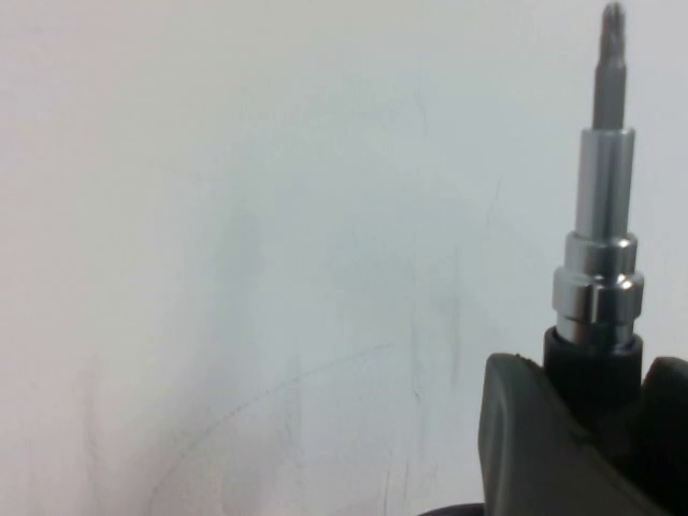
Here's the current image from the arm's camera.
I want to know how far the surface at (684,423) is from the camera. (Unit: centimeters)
9.7 centimetres.
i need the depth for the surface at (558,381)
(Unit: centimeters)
11.1 centimetres.
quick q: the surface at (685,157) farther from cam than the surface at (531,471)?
Yes.
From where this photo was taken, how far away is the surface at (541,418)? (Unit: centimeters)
8.6 centimetres.
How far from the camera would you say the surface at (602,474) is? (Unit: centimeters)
7.2 centimetres.
